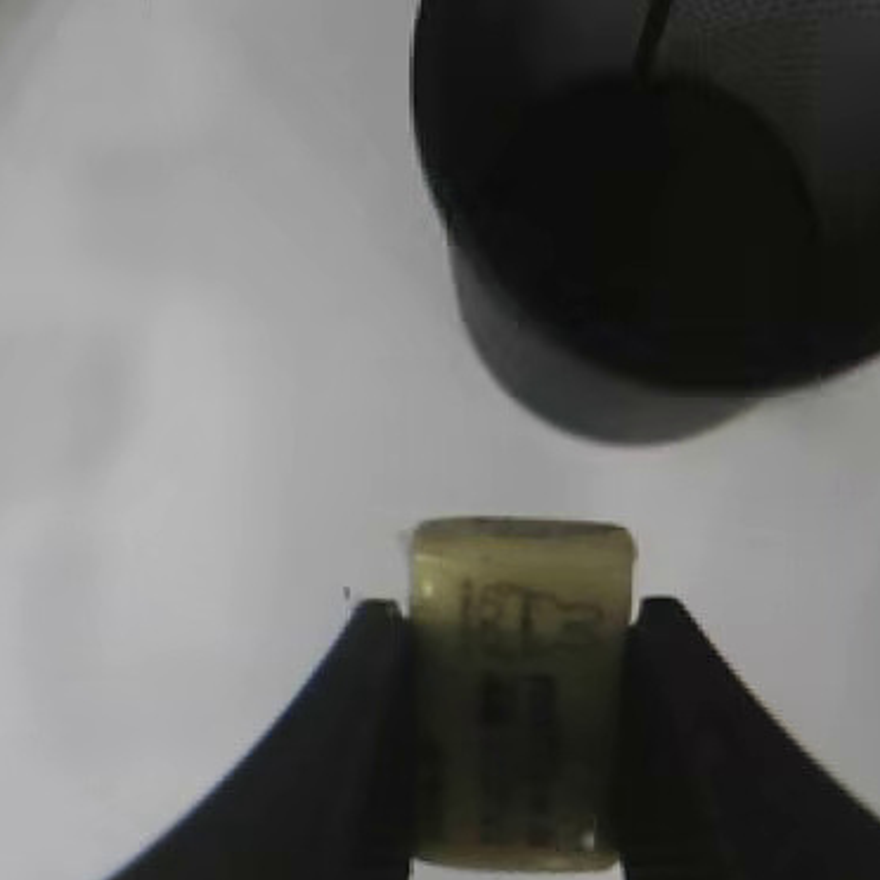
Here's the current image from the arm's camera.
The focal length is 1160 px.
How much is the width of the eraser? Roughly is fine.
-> 2 centimeters
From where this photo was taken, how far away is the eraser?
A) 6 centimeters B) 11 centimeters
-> B)
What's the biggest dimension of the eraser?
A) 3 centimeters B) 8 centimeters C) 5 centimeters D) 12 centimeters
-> A)
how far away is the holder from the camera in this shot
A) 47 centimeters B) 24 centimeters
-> B)
